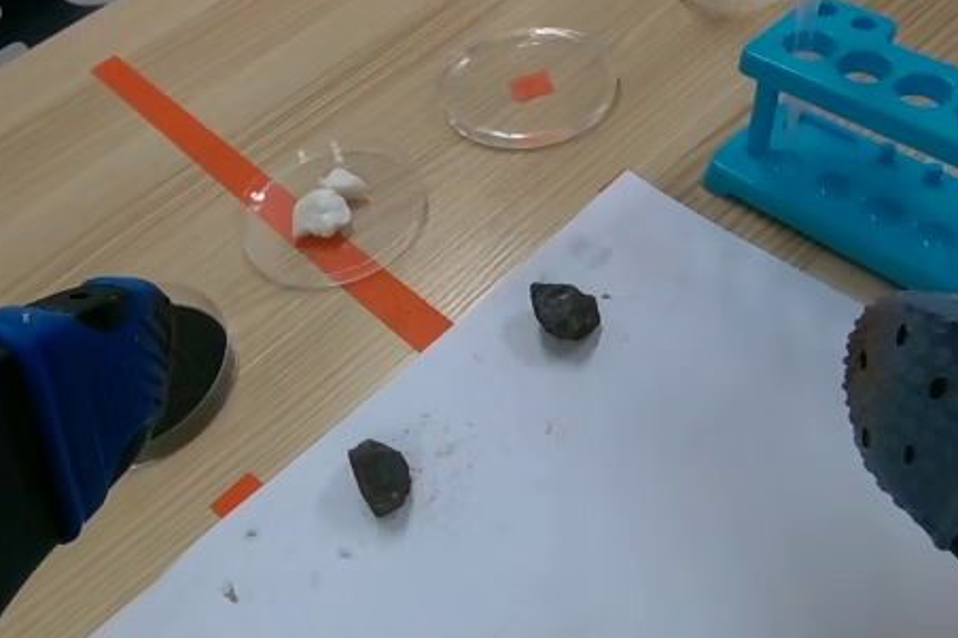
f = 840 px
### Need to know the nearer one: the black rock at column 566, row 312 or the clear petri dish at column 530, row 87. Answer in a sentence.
Comparing the black rock at column 566, row 312 with the clear petri dish at column 530, row 87, the nearer to the camera is the black rock.

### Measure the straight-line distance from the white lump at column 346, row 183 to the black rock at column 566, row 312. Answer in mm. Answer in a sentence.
The straight-line distance between the white lump at column 346, row 183 and the black rock at column 566, row 312 is 133 mm.

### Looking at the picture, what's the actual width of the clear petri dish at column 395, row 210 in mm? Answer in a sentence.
Measured across, the clear petri dish at column 395, row 210 comes to 91 mm.

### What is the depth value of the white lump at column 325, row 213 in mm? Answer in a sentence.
The depth at the white lump at column 325, row 213 is 384 mm.

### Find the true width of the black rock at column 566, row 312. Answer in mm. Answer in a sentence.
The physical width of the black rock at column 566, row 312 comes out to 25 mm.

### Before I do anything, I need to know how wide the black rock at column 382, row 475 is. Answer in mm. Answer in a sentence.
The true width of the black rock at column 382, row 475 is 19 mm.

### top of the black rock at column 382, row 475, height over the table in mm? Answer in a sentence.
The top of the black rock at column 382, row 475 is 21 mm above the table.

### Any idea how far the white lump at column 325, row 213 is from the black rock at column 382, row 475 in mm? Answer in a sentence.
The Euclidean distance from the white lump at column 325, row 213 to the black rock at column 382, row 475 measures 142 mm.

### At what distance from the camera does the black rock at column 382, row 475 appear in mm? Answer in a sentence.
The black rock at column 382, row 475 lies at roughly 291 mm from the camera.

